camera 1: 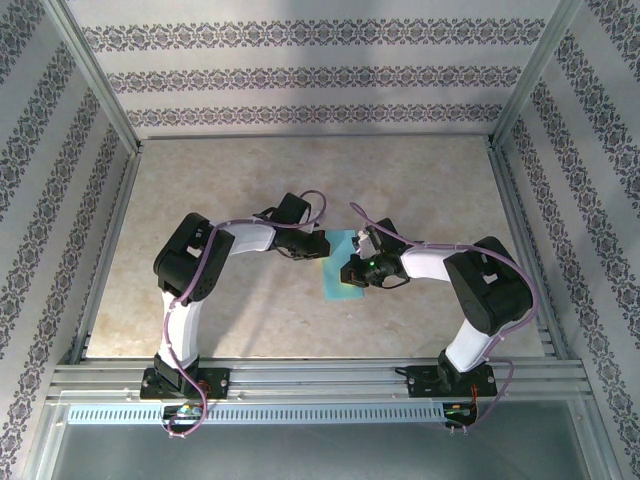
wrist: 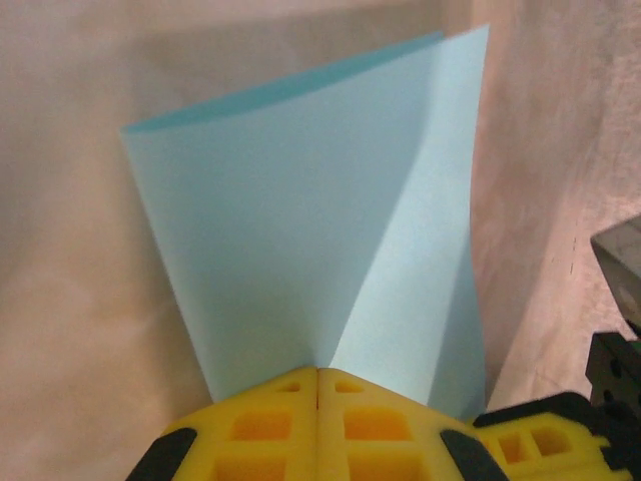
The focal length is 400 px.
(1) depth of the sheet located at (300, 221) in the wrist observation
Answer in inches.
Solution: 3.3
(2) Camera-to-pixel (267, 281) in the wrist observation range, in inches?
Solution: 3.2
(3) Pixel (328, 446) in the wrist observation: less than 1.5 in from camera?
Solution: no
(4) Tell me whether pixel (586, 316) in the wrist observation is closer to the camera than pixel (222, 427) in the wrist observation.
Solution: no
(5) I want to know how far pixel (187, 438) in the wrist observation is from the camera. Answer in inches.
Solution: 2.4
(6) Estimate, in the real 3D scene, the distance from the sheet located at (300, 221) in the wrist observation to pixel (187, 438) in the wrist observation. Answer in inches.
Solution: 1.8
